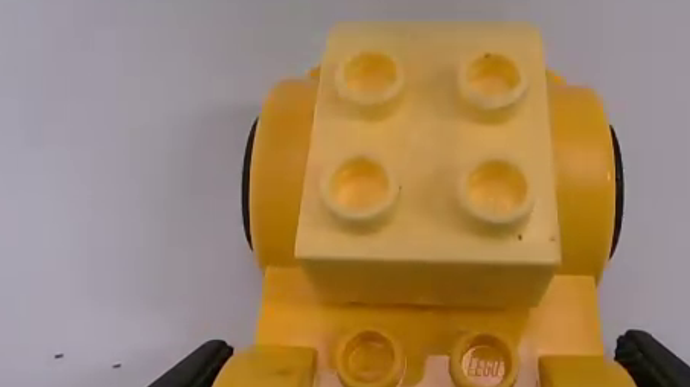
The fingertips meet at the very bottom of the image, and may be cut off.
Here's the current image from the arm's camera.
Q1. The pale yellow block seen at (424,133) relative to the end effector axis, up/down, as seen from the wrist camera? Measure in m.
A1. up 0.040 m

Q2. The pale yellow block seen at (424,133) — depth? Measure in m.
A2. 0.080 m

